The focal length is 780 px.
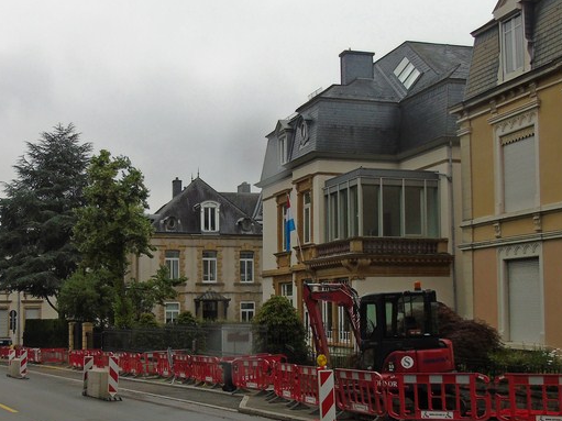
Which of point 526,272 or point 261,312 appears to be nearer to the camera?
point 526,272

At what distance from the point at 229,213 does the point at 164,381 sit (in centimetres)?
3327

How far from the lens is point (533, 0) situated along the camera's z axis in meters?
23.7

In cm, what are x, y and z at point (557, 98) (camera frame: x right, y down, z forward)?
(744, -300, 2237)

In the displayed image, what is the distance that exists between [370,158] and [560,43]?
42.0 ft

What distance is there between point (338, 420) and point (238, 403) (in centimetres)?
488

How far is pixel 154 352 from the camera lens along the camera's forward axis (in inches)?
1258

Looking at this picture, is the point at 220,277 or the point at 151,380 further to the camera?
the point at 220,277

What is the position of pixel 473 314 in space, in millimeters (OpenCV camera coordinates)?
(6045, 3338, 25259)

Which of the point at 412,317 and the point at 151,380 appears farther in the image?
the point at 151,380

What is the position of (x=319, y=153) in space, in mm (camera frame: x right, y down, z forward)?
(1583, -2388, 33836)

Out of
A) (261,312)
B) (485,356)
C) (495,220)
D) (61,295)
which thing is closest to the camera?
(485,356)

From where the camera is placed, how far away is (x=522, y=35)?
23.9 meters

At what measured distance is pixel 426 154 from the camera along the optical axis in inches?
1281

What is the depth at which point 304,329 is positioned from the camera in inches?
1127

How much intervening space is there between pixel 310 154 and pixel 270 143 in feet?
19.9

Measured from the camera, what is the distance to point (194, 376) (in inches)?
1054

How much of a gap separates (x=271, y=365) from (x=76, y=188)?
38434mm

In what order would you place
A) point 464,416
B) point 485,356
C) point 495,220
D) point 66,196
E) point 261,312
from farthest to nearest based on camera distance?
1. point 66,196
2. point 261,312
3. point 495,220
4. point 485,356
5. point 464,416

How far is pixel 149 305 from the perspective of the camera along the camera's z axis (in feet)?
139

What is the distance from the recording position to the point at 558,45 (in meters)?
22.5

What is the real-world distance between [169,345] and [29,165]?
1090 inches

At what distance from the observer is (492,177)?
24875mm
